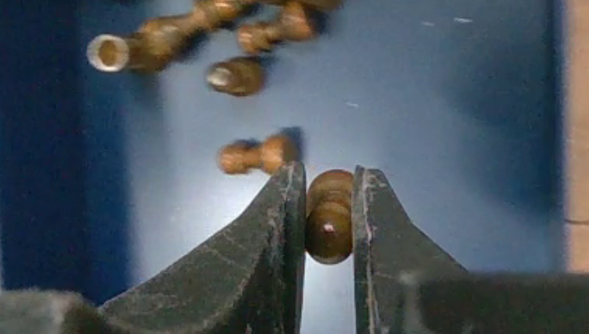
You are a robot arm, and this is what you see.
I'd like the distance from the camera to the point at (25,106). Use mm. A rough figure will do.
244
Kindly provide the distance between the point at (370,232) and the point at (266,154). Use mm. A rough figure will do.
153
I need to know which of the point at (530,226) and the point at (574,66) is farther from the camera.
point at (530,226)
Looking at this photo, what's the depth of the point at (488,36), in mm? A rough figure will do.
236
Please report the distance between the lens and the point at (476,31). Use mm. A rough figure will do.
237
What's the depth of the point at (266,154) in this frame, in mm? A rough figure will do.
254
Give me the range from the camera to the point at (370,232). Use mm. A rough figure will do.
103
